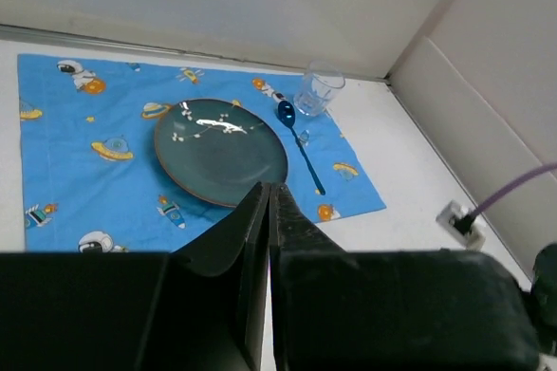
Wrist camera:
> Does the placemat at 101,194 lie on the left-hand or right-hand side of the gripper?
left
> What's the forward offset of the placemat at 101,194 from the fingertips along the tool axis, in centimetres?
16.7 cm
